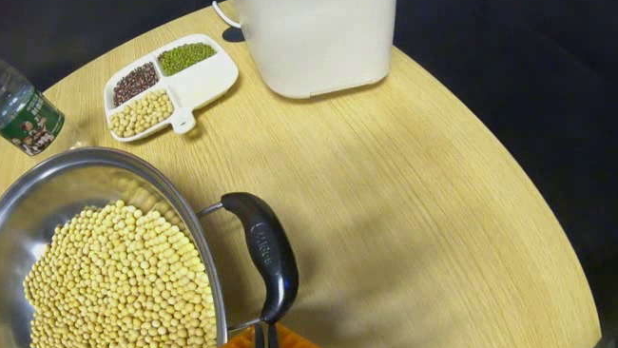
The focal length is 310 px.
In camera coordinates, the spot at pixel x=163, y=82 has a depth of 29.6 cm.
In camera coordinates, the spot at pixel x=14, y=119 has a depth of 16.9 cm.
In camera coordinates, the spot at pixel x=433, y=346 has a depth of 15.6 cm.
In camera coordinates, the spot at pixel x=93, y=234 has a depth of 20.4 cm.
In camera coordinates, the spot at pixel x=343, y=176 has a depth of 22.9 cm.
